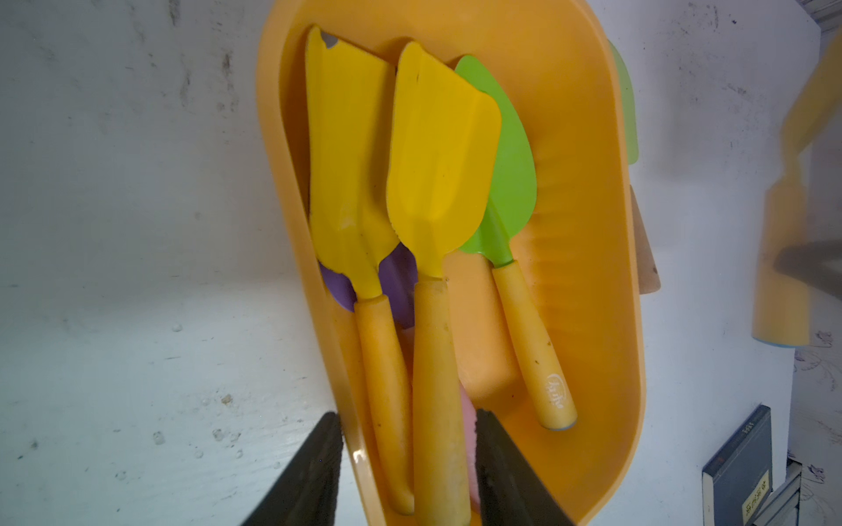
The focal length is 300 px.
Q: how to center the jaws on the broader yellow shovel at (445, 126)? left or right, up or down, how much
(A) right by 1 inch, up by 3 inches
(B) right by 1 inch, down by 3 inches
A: (A)
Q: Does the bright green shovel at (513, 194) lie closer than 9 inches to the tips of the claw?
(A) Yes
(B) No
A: (A)
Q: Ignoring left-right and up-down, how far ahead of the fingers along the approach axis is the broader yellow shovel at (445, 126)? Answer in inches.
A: 3 inches
